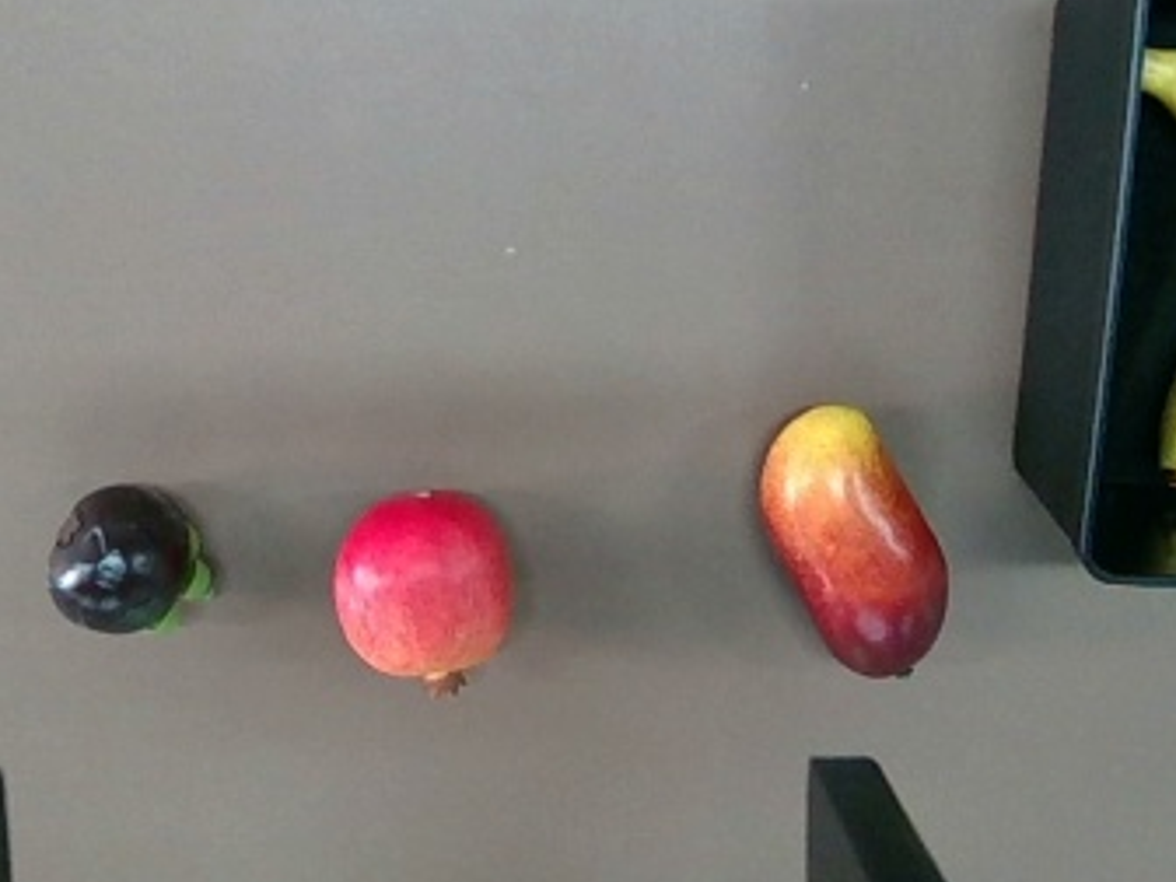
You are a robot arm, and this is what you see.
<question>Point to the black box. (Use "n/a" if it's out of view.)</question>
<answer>[1062, 267]</answer>
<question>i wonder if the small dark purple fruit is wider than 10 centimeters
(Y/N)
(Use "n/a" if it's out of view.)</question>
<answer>N</answer>
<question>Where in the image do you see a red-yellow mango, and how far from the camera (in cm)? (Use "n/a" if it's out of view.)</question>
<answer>[855, 537], 56.0 centimeters</answer>
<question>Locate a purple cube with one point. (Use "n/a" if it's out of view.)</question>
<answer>n/a</answer>
